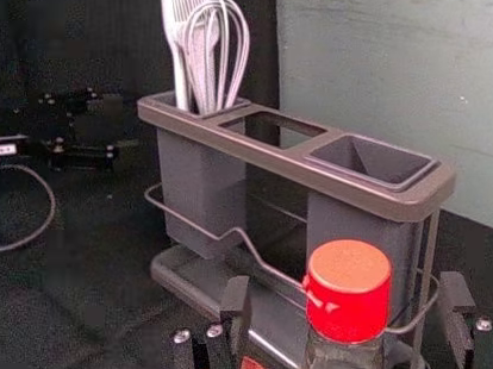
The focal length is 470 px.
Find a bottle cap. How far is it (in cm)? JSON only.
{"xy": [345, 285], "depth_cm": 15.1}
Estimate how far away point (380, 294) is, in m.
0.153
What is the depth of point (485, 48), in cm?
74.9
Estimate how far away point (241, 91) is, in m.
1.030
